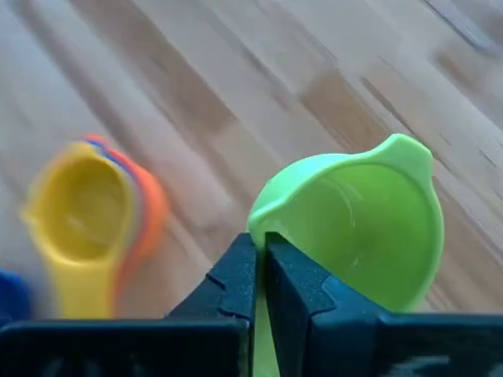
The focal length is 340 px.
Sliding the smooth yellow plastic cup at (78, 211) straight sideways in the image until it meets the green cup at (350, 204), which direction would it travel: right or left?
Right
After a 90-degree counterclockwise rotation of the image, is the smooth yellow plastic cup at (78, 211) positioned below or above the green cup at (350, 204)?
Below
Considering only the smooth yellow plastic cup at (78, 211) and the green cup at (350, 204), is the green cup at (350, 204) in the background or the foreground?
The foreground
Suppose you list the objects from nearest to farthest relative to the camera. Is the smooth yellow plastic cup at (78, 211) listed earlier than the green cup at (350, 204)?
No
